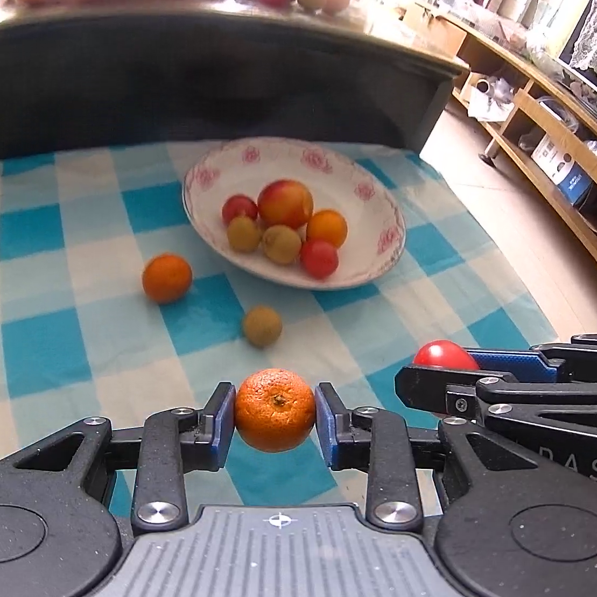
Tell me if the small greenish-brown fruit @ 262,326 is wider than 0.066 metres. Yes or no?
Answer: No.
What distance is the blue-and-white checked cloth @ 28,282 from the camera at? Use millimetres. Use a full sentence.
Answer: Measured from the camera, the blue-and-white checked cloth @ 28,282 is 245 millimetres away.
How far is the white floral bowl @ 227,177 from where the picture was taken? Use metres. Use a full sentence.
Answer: The camera sees the white floral bowl @ 227,177 at a depth of 0.341 metres.
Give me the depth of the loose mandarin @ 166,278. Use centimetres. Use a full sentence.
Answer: The loose mandarin @ 166,278 lies at roughly 25.0 centimetres from the camera.
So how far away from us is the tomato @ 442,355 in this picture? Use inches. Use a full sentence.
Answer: The distance between the lens and the tomato @ 442,355 is 6.4 inches.
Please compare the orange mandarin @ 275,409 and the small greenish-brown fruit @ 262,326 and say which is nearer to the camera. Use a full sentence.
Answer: The nearer to the camera, of the orange mandarin @ 275,409 and the small greenish-brown fruit @ 262,326, is the orange mandarin.
